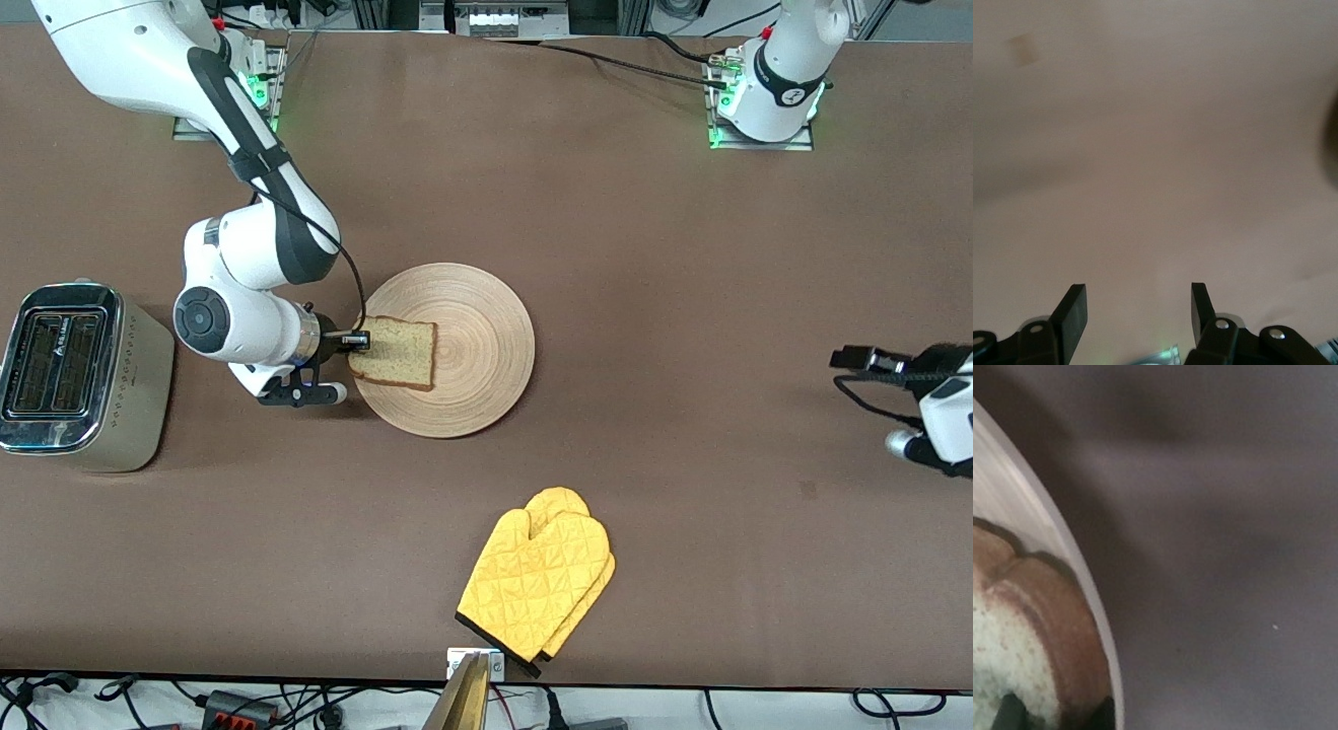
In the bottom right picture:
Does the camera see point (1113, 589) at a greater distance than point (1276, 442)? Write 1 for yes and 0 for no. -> 1
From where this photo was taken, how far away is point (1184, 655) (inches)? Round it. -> 8 in
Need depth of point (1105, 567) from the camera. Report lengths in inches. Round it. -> 8 in
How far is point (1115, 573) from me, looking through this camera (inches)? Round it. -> 8 in
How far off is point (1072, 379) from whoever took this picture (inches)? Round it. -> 7 in
